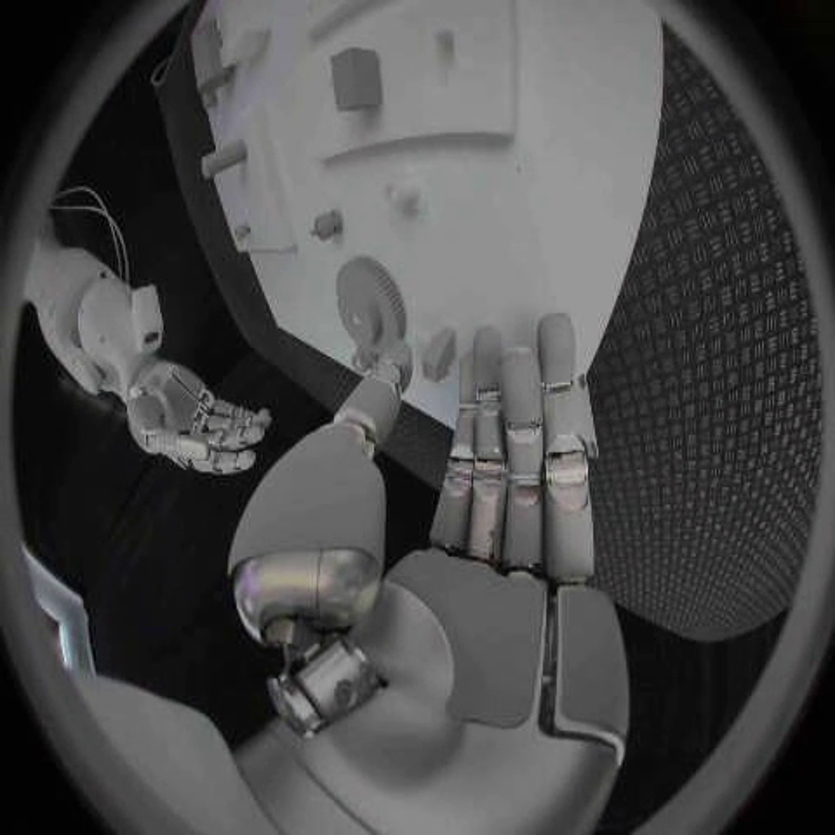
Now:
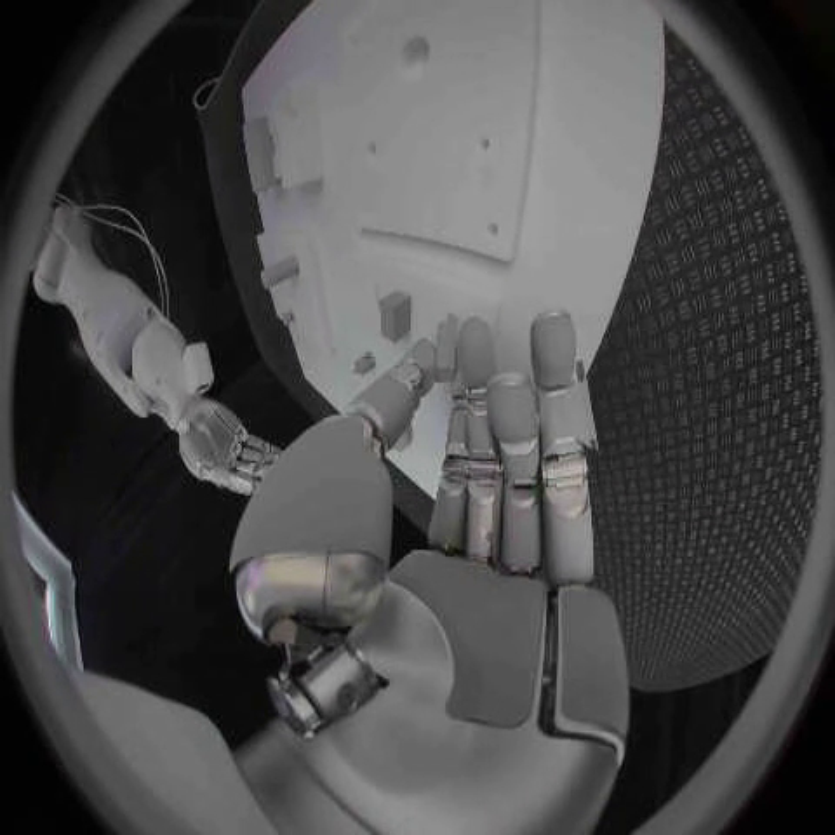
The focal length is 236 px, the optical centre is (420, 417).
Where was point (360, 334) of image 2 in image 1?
[320, 186]
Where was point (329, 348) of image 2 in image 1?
[288, 242]
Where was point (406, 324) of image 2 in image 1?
[373, 87]
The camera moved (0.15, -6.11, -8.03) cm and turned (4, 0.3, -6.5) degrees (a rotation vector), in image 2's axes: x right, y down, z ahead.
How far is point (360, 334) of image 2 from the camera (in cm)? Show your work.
Match in image 1: (320, 186)
Lens distortion: too large to triangulate
Depth by eye: about 21.1 cm
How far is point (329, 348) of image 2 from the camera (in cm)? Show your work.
Match in image 1: (288, 242)
Lens distortion: too large to triangulate
Depth by eye: about 25.7 cm
